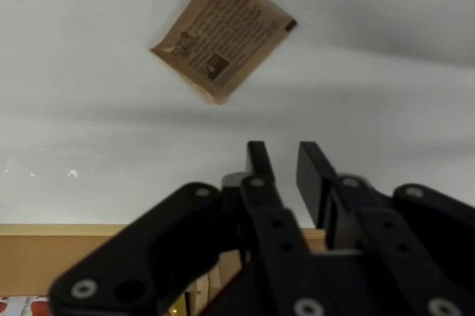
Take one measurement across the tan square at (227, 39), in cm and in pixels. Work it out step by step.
True size ≈ 5.1 cm
Edges: (187, 3), (258, 66)
Apparent size = √((258 - 187)² + (66 - 3)²) = 95 px
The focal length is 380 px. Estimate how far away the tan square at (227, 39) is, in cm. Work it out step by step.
Distance = focal length × true size / apparent size = 380 × 5.1 / 95 = 20.4 cm
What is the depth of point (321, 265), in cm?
8.9
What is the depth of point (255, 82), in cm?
21.2
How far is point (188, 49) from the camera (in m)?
0.193
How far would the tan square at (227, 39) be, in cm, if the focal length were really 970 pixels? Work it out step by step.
Distance = focal length × true size / apparent size = 970 × 5.1 / 95 = 52.1 cm
